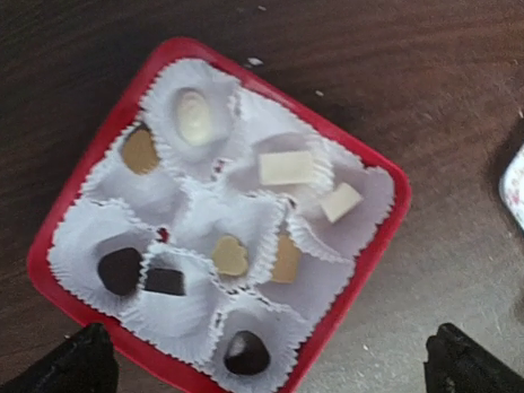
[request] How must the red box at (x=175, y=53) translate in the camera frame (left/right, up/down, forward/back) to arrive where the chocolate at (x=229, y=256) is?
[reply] Right by 3.2 centimetres; down by 13.1 centimetres; forward by 1.8 centimetres
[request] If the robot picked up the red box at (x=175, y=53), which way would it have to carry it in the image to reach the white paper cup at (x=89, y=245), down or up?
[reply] Down
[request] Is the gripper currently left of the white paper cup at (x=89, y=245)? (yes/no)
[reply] No
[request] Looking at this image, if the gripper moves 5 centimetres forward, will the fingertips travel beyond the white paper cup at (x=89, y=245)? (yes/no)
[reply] No
